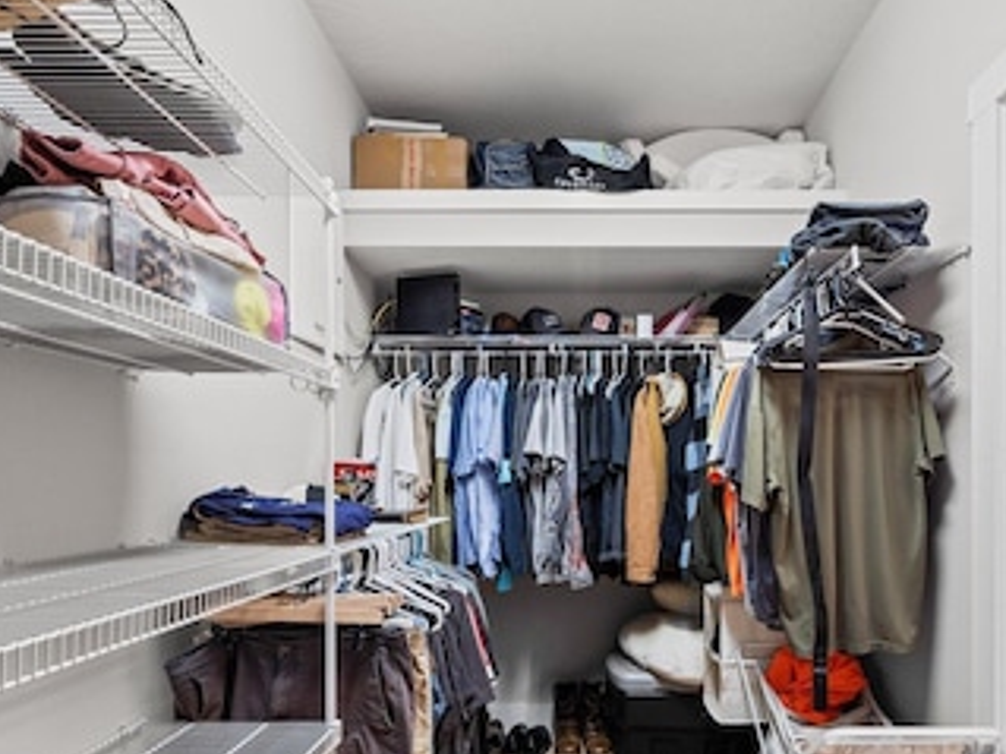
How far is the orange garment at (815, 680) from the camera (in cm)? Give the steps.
Edge pixels: (765, 681), (867, 681)
Actual span ≈ 29.3 cm
Apparent span = 867 − 765 = 102 px
Focal length ≈ 780 px
Distance from the camera = focal length × actual span / apparent span = 780 × 29.3 / 102 = 224.1 cm
